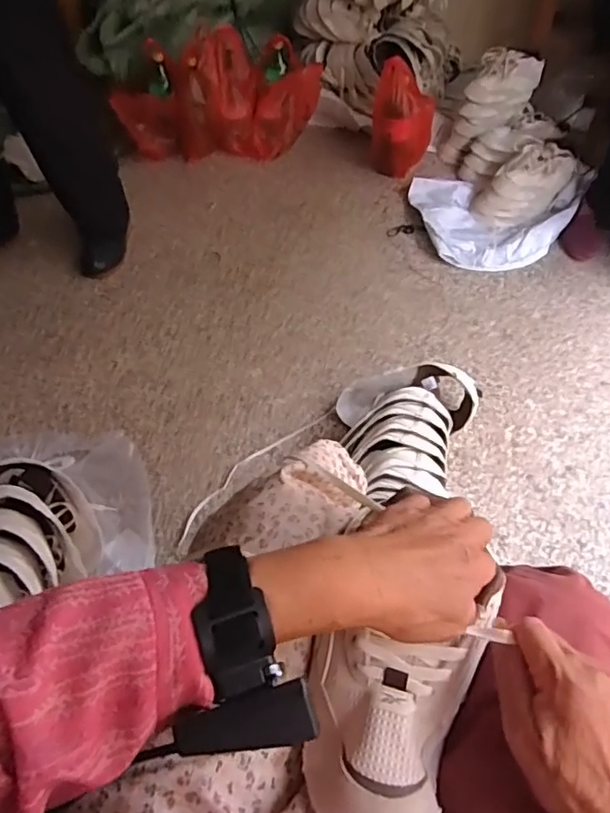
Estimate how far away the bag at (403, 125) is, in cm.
147.1
